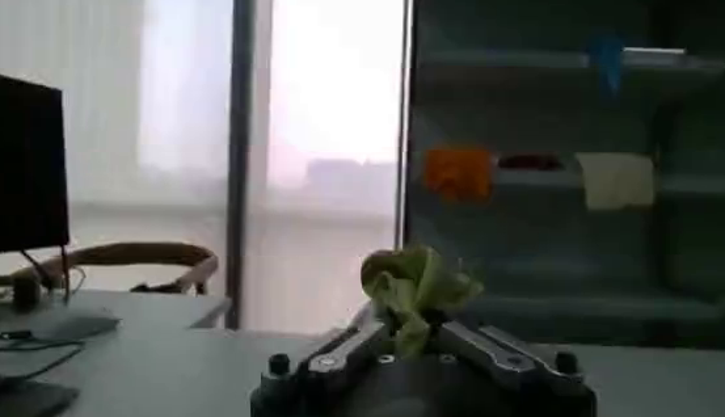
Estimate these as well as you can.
estimated depth of point x=299, y=298 = 6 ft
nearer the camera, point x=544, y=66 or point x=298, y=321 = point x=544, y=66
closer one (point x=667, y=47, point x=253, y=328) = point x=667, y=47
viewer distance to point x=142, y=54 = 6 ft
Distance (point x=544, y=66, point x=667, y=47) = 2 ft
